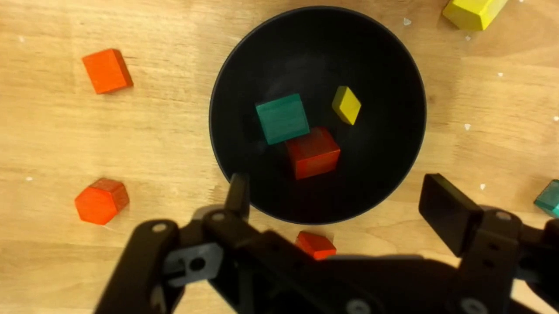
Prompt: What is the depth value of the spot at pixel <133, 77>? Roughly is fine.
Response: 296 mm

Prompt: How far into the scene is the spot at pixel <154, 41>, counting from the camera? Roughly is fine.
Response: 290 mm

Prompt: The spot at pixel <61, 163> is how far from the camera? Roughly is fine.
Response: 310 mm

